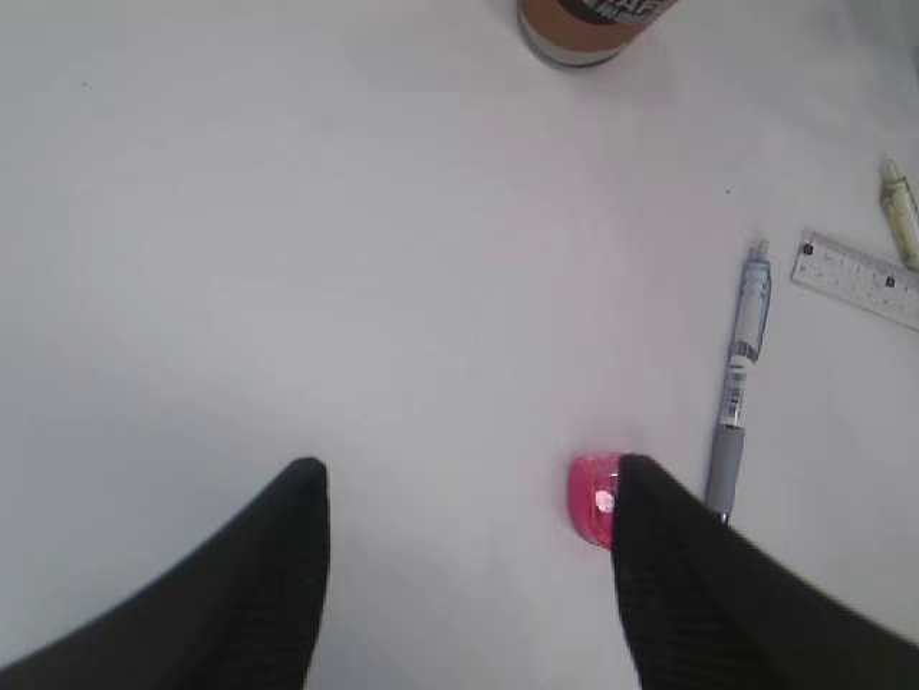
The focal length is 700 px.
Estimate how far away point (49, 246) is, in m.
0.265
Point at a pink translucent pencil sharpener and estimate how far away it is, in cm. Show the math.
Position in the image: (592, 475)
Opposite edges: (588, 540), (596, 453)
Size in the image = √((596 − 588)² + (540 − 453)²) = 87 px
Physical size ≈ 3.7 cm
Depth = focal length × physical size ÷ size in the image = 700 × 3.7 ÷ 87 = 29.8 cm
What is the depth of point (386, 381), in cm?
29.6
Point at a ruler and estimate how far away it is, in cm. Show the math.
Position in the image: (840, 272)
Opposite edges: (852, 303), (870, 256)
Size in the image = √((870 − 852)² + (303 − 256)²) = 50 px
Physical size ≈ 2.8 cm
Depth = focal length × physical size ÷ size in the image = 700 × 2.8 ÷ 50 = 39.2 cm
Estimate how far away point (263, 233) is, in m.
0.288
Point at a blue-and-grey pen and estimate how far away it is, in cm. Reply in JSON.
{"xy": [757, 273], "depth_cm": 34.6}
